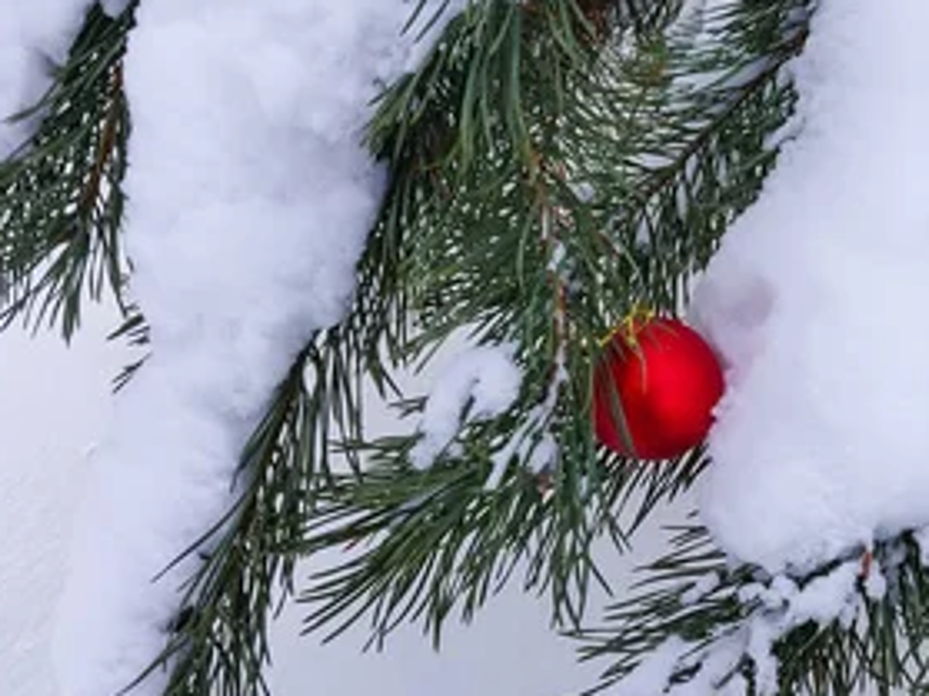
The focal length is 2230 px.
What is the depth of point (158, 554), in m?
0.943
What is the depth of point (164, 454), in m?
0.938
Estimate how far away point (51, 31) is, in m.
0.989
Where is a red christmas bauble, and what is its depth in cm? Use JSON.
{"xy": [657, 391], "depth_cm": 90.0}
